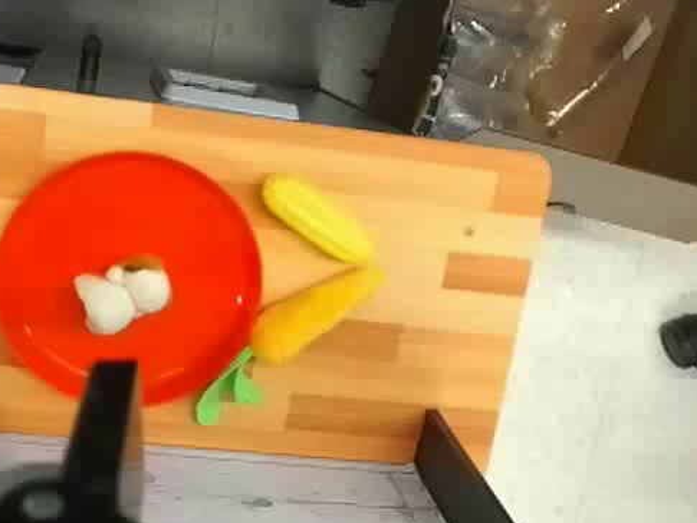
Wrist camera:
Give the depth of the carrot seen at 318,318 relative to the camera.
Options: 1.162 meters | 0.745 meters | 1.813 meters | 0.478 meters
0.745 meters
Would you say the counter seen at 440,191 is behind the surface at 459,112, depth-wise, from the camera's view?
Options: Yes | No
No
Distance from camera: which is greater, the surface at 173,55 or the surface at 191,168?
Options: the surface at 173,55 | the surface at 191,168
the surface at 173,55
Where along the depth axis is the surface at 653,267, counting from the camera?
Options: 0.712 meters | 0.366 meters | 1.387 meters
1.387 meters
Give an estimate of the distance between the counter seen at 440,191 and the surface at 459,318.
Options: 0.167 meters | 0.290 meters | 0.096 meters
0.096 meters
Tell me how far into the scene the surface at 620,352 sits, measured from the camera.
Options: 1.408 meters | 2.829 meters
1.408 meters
